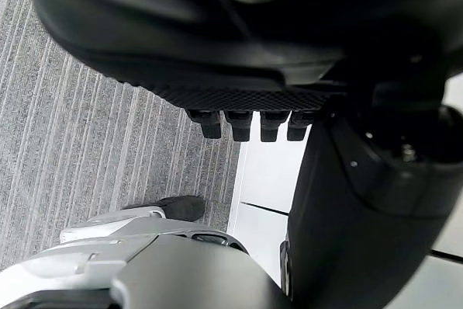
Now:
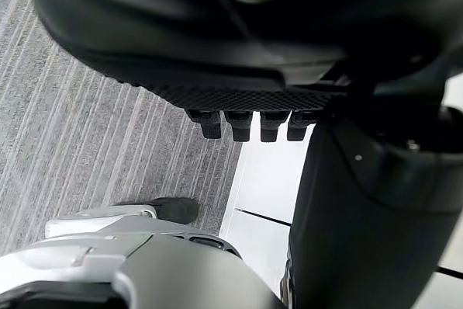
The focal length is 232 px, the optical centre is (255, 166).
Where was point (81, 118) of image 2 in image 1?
[79, 127]
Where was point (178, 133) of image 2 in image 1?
[176, 131]
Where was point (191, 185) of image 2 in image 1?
[194, 182]
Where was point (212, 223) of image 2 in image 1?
[220, 218]
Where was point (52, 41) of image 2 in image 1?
[42, 51]
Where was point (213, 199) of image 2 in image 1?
[218, 195]
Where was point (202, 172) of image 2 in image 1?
[204, 169]
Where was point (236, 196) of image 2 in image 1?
[240, 190]
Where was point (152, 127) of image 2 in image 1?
[150, 129]
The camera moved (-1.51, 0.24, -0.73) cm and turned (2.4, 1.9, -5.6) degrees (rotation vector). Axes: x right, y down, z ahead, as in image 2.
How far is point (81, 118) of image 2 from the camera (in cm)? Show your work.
Match in image 1: (79, 127)
Lens distortion: small
Without the rotation = (79, 127) rotated by (-2.4, -1.9, 5.6) degrees = (72, 118)
Disparity in x = 72 − 81 = -9 px, too small to triangulate
Estimated depth ≈ 53.6 cm
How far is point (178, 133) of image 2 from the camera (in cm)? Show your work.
Match in image 1: (176, 131)
Lens distortion: small
Without the rotation = (176, 131) rotated by (-2.4, -1.9, 5.6) degrees = (171, 133)
Disparity in x = 171 − 178 = -7 px, too small to triangulate
Estimated depth ≈ 59.9 cm
